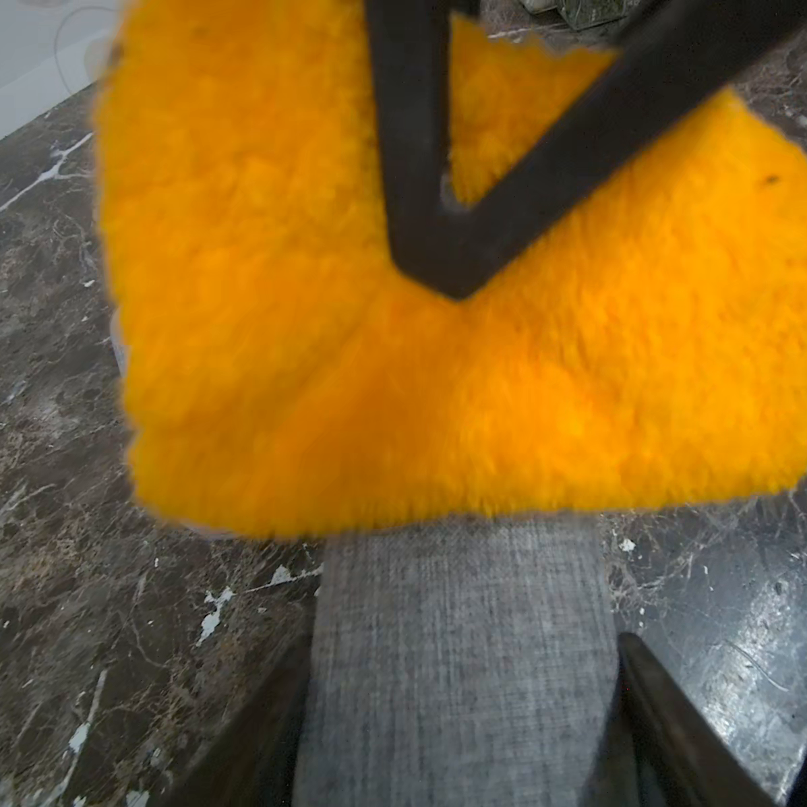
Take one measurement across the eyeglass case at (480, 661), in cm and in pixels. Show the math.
True size ≈ 5.5 cm
Edges: (311, 661), (618, 661)
Size in the image = 618 - 311 = 307 px
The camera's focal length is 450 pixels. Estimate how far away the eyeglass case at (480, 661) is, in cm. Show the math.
Depth = focal length × true size / size in the image = 450 × 5.5 / 307 = 8.1 cm
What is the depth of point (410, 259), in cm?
7.8
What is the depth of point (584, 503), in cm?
7.5
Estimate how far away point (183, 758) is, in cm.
18.8
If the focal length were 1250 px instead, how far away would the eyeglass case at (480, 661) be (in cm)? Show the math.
Depth = focal length × true size / size in the image = 1250 × 5.5 / 307 = 22.4 cm
